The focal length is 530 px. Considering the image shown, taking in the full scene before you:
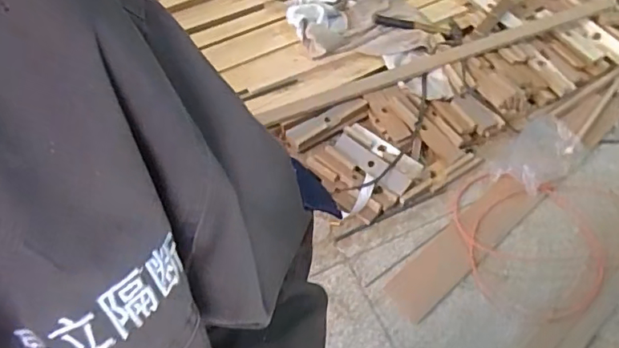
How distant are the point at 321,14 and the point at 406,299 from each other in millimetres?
1144

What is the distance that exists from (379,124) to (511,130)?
1.475 feet

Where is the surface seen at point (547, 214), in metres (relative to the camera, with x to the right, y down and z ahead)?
(0.732, 0.125, 1.623)

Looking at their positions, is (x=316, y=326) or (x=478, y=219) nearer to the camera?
(x=316, y=326)

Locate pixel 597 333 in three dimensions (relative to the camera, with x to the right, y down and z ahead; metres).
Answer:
(0.800, 0.444, 1.463)

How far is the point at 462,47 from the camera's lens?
77.99 inches

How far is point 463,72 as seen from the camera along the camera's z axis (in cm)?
191.3

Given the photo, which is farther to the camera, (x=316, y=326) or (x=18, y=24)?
(x=316, y=326)

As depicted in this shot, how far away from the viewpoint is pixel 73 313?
185 mm

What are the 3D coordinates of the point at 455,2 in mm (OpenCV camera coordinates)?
(595, -696, 2144)

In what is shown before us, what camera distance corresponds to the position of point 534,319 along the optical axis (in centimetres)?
147.8

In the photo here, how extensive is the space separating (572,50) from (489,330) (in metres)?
1.148

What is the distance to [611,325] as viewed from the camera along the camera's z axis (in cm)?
147.3

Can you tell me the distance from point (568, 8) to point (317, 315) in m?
2.170

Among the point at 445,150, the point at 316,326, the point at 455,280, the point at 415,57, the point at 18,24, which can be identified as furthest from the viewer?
the point at 415,57

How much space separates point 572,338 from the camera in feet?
4.742

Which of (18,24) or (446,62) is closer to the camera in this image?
(18,24)

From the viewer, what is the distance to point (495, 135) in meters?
1.808

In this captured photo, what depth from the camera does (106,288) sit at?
18.8cm

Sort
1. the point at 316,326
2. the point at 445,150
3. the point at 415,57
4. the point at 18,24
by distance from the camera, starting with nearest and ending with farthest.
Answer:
the point at 18,24 → the point at 316,326 → the point at 445,150 → the point at 415,57

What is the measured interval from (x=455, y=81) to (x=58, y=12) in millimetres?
1843

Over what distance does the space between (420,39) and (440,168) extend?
0.566 meters

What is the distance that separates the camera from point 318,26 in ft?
6.641
